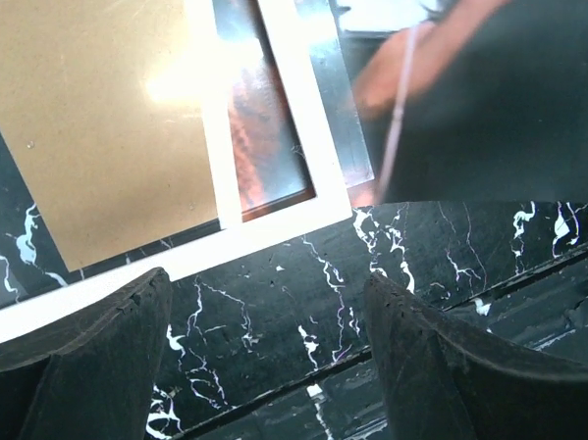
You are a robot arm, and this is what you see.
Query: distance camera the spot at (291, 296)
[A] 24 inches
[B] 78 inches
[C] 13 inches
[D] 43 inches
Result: [C] 13 inches
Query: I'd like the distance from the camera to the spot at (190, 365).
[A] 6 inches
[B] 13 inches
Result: [B] 13 inches
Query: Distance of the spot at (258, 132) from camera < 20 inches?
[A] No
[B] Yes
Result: [B] Yes
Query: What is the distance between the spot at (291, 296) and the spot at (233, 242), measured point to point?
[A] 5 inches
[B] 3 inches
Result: [B] 3 inches
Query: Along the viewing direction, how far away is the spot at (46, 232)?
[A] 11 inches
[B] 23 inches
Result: [A] 11 inches
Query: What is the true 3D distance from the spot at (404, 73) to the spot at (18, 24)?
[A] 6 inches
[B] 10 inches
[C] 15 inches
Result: [B] 10 inches
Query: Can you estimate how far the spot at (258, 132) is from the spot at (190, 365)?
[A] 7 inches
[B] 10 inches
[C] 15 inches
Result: [A] 7 inches
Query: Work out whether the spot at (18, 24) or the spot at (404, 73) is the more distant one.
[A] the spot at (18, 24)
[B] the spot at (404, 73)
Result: [B] the spot at (404, 73)
